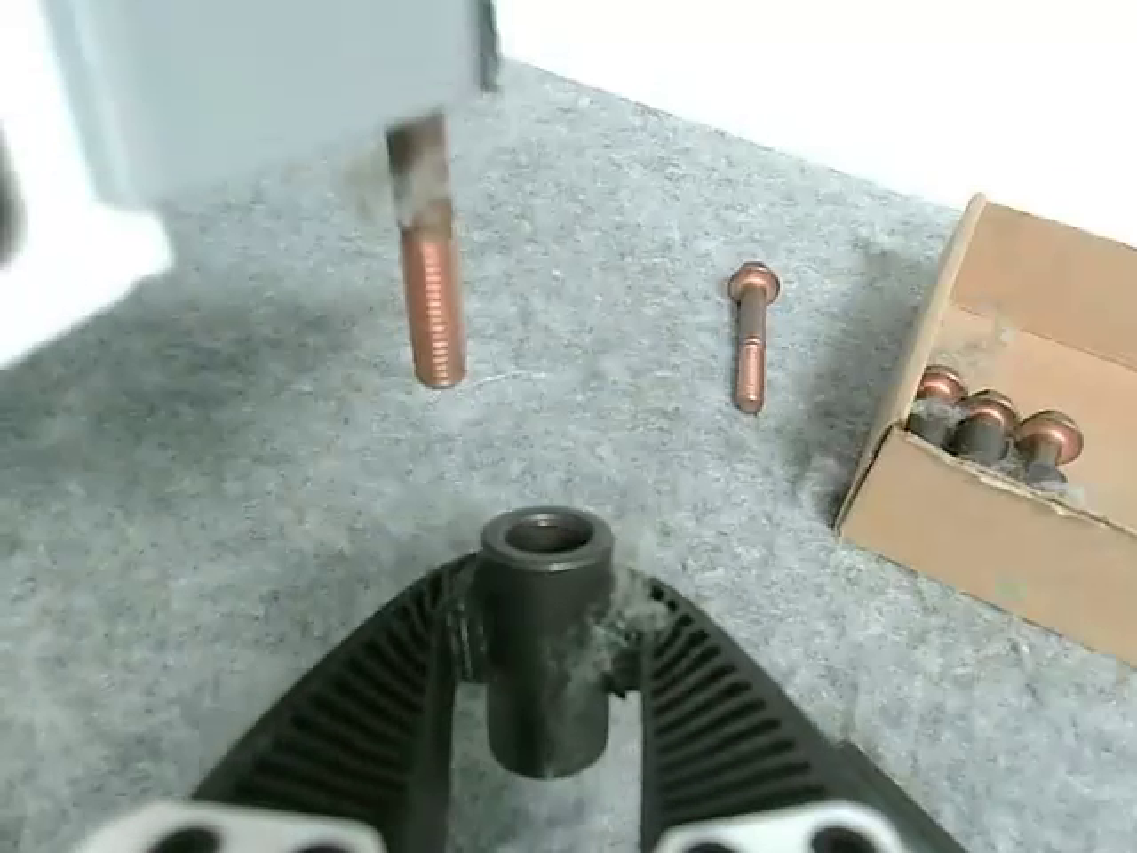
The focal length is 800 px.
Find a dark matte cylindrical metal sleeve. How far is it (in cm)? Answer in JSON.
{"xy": [546, 642], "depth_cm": 10.4}
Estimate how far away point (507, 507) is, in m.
0.240
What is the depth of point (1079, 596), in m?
0.218
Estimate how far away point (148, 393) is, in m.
0.257
